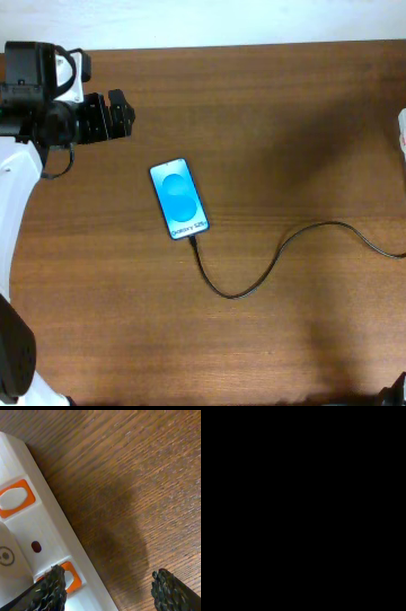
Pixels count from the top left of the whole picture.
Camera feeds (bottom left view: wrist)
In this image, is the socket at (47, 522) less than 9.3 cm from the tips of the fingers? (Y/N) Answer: Y
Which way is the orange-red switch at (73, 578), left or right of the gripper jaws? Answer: Left
